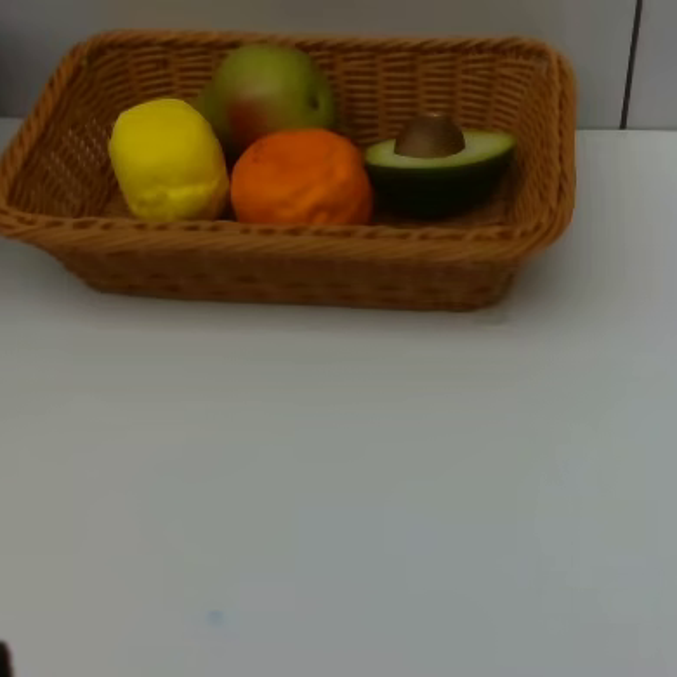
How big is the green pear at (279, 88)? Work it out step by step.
Physical span ≈ 7.3 cm
Endpoints: (200, 111), (324, 76)
Span in pixels = √((324 - 200)² + (111 - 76)²) = 129 px
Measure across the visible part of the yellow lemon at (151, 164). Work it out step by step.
Physical span ≈ 5.7 cm
Endpoints: (114, 171), (220, 152)
Span in pixels = √((220 - 114)² + (171 - 152)²) = 108 px
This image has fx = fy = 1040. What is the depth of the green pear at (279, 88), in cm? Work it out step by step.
Depth = focal length × physical span / span in pixels = 1040 × 7.3 / 129 = 58.9 cm
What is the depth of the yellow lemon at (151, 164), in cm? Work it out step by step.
Depth = focal length × physical span / span in pixels = 1040 × 5.7 / 108 = 54.9 cm
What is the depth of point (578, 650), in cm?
42.2
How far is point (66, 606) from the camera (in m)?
0.446
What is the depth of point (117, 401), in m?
0.527
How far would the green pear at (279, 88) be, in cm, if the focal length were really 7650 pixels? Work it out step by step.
Depth = focal length × physical span / span in pixels = 7650 × 7.3 / 129 = 432.9 cm
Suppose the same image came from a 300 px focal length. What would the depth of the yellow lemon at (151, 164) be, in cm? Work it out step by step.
Depth = focal length × physical span / span in pixels = 300 × 5.7 / 108 = 15.8 cm
